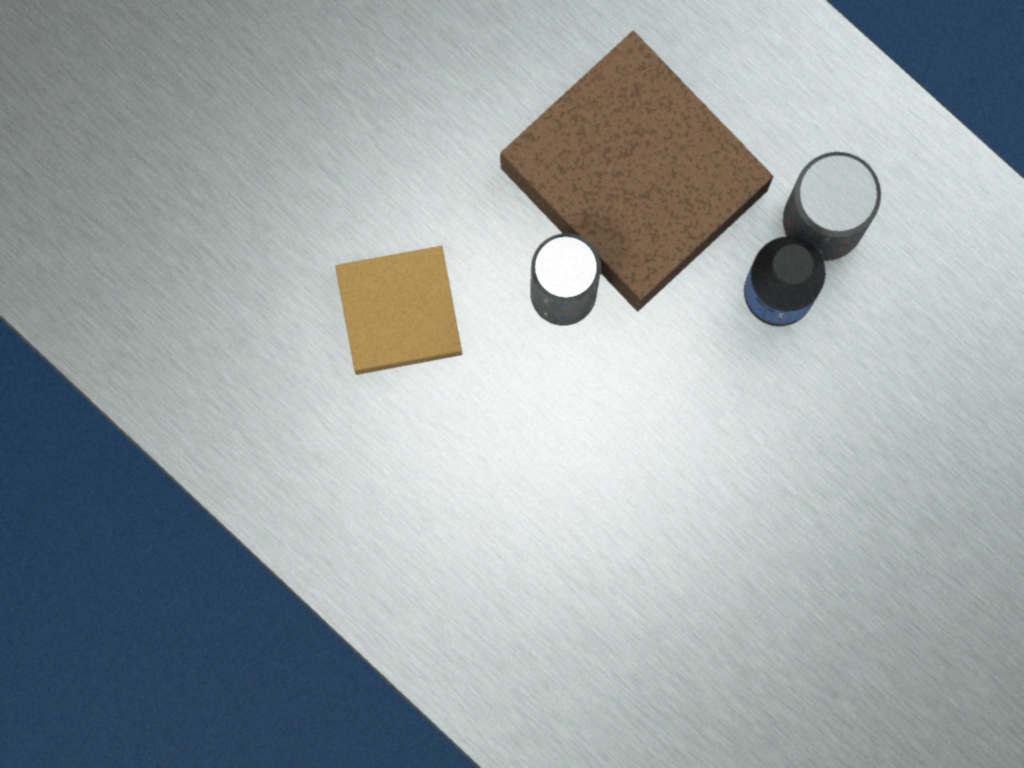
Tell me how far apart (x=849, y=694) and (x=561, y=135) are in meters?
0.491

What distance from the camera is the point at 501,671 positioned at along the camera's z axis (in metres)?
2.611

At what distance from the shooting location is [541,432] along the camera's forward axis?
8.644ft

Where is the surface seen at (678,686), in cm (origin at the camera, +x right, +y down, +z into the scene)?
(13.0, 23.7, 261.0)

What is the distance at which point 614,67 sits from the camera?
8.539ft

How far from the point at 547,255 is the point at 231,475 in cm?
32.1

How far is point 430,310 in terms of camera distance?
2.619m

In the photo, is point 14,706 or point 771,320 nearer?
point 771,320

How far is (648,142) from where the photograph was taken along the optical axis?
2595 mm

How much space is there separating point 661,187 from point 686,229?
3.8 centimetres

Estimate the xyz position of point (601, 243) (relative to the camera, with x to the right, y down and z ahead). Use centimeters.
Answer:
(6.9, -10.9, 258.5)

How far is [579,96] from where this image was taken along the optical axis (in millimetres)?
2600

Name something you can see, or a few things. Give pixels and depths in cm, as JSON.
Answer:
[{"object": "box", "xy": [636, 169], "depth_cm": 259.3}, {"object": "bottle", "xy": [784, 281], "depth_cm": 251.4}]

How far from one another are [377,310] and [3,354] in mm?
978

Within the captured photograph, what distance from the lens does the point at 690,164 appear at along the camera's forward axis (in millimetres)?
2593

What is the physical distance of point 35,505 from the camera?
3479 mm

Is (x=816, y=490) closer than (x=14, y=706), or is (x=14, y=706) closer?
(x=816, y=490)

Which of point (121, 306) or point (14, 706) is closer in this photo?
point (121, 306)
